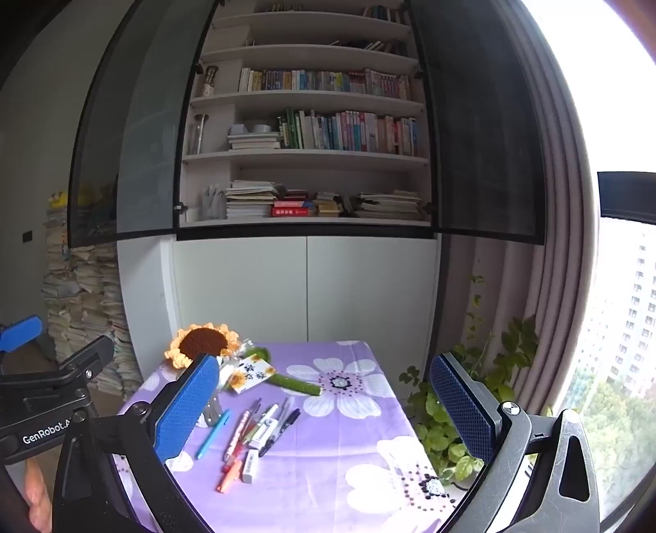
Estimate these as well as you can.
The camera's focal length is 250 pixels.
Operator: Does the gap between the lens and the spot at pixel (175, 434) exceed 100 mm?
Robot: No
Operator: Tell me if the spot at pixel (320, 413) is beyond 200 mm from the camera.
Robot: Yes
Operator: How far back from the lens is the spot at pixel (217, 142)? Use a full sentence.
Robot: The depth of the spot at pixel (217, 142) is 840 mm.
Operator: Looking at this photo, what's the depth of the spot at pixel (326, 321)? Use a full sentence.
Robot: The z-distance from the camera to the spot at pixel (326, 321) is 962 mm.
